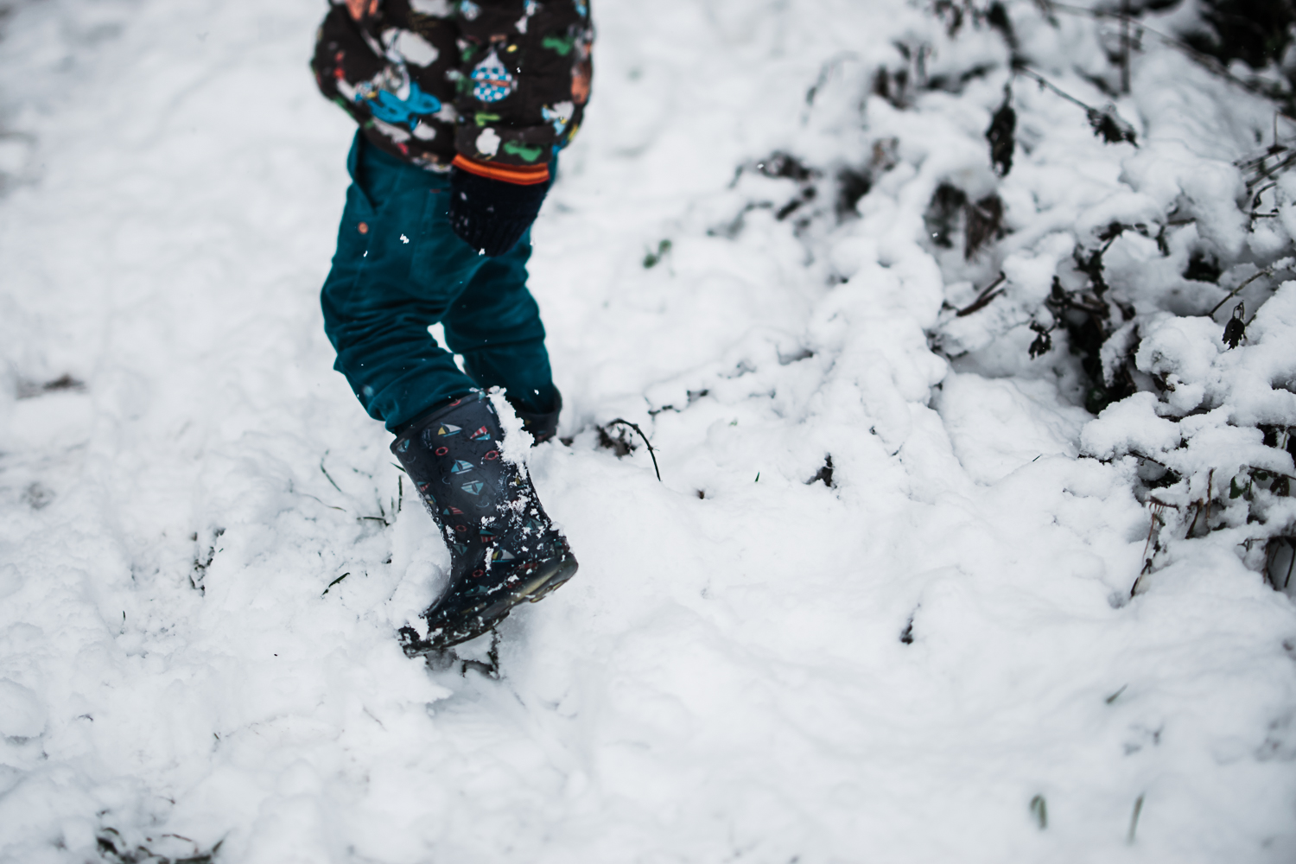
i need the depth for the boot sole 0.723 m
i need the depth for the teal trousers 0.757 m
i need the depth for the orange stripe on jacket 0.670 m
i need the depth for pixel (159, 695) 0.754 m
i need the depth for the patterned rubber boot seen at (479, 522) 0.733 m
